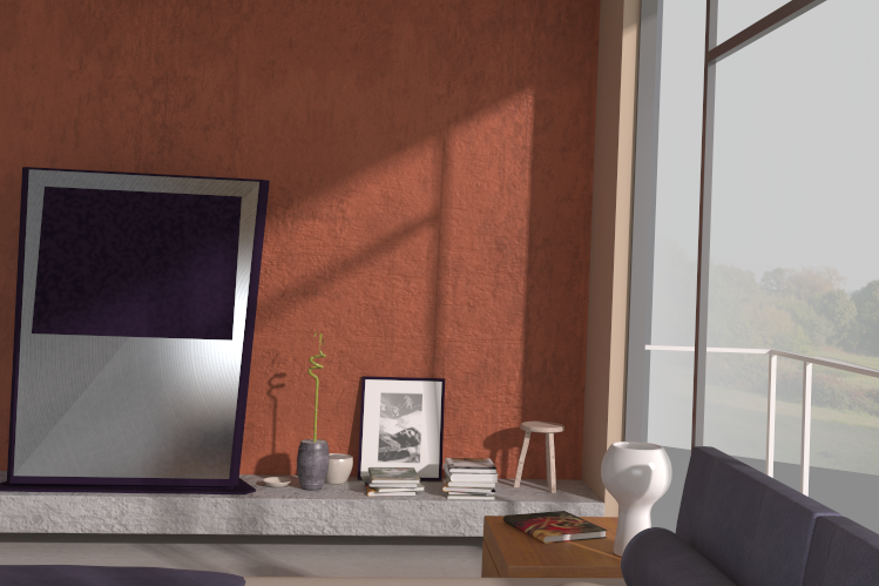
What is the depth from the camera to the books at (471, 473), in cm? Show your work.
Opposite edges: (445, 475), (497, 474)
Physical size parallel to the image plane ≈ 27.0 cm
Apparent size = sqrt((497 - 445)^2 + (475 - 474)^2) = 52 px
Focal length ≈ 1040 px
Distance from the camera = focal length * physical size / apparent size = 1040 * 27.0 / 52 = 540.0 cm
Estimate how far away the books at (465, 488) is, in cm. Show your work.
Opposite edges: (442, 489), (494, 490)
Physical size parallel to the image plane ≈ 27.5 cm
Apparent size = sqrt((494 - 442)^2 + (490 - 489)^2) = 52 px
Distance from the camera = focal length * physical size / apparent size = 1040 * 27.5 / 52 = 550.0 cm
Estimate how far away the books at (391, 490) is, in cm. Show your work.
Opposite edges: (366, 490), (422, 490)
Physical size parallel to the image plane ≈ 29.4 cm
Apparent size = 422 - 366 = 56 px
Distance from the camera = focal length * physical size / apparent size = 1040 * 29.4 / 56 = 546.0 cm
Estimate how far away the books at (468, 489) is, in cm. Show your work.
Opposite edges: (441, 489), (495, 490)
Physical size parallel to the image plane ≈ 27.9 cm
Apparent size = sqrt((495 - 441)^2 + (490 - 489)^2) = 54 px
Distance from the camera = focal length * physical size / apparent size = 1040 * 27.9 / 54 = 537.3 cm
